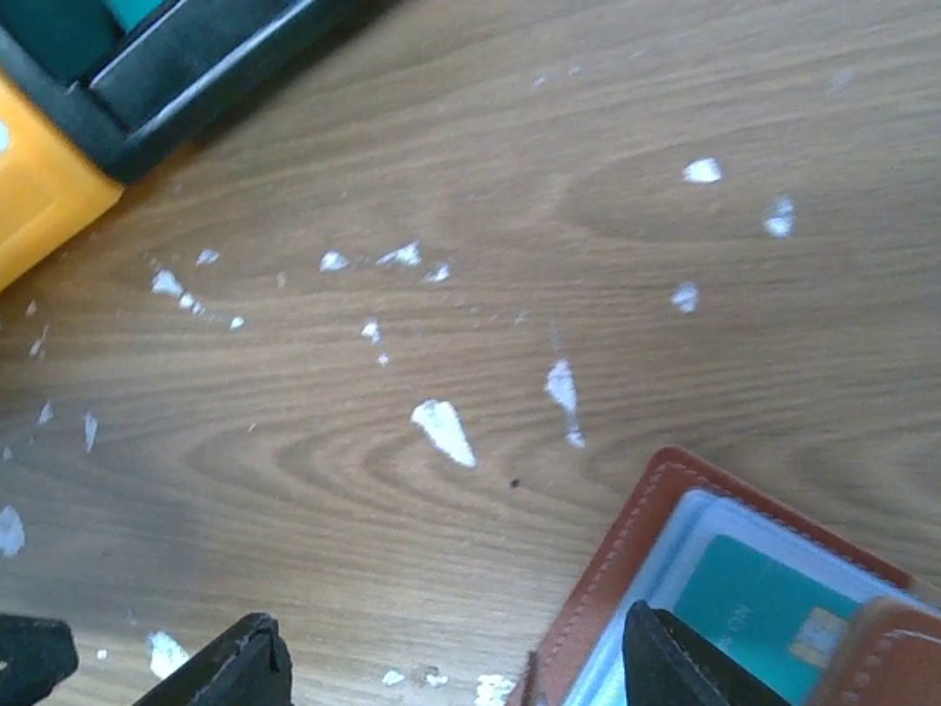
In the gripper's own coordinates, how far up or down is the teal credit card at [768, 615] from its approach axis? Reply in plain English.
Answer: The up/down move of the end effector in its own frame that lines it up with the teal credit card at [768, 615] is 26 mm down.
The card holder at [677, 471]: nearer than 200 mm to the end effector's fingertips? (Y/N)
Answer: Y.
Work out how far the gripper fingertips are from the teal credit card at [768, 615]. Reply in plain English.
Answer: Right now, the teal credit card at [768, 615] is 78 mm from the gripper tips.
